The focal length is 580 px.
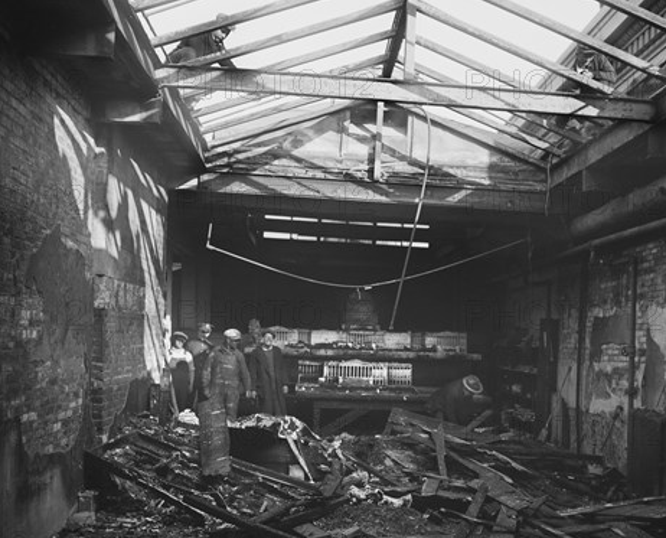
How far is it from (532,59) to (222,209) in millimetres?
5659

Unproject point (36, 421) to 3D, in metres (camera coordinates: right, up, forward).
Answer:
(-2.57, -1.33, 4.93)

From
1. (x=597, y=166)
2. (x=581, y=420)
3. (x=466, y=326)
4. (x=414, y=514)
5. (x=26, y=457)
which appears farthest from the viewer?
(x=466, y=326)

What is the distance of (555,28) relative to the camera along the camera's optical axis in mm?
6216

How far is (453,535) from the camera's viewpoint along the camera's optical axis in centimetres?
556

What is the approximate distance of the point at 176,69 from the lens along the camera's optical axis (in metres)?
6.31

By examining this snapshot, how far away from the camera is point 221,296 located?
16517mm

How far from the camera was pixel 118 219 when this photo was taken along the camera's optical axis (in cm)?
710

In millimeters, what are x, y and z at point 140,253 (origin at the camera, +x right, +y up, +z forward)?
(-2678, 217, 8069)

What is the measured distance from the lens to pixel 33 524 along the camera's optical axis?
16.0ft

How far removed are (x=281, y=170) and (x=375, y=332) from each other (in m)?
4.82

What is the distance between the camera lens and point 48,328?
518 centimetres

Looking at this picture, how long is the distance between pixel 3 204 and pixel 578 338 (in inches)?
346

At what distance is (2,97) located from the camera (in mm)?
4486

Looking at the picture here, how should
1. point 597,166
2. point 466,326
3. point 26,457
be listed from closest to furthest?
point 26,457, point 597,166, point 466,326

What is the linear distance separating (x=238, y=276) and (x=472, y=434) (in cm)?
876

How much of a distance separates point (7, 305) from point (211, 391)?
382 centimetres

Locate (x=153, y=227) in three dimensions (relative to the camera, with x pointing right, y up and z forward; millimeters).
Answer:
(-2736, 633, 8865)

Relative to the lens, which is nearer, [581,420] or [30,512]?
[30,512]

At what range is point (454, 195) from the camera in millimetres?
9545

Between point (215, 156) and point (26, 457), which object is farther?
point (215, 156)

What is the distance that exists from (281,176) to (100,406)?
465 centimetres

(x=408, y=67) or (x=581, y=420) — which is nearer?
(x=408, y=67)
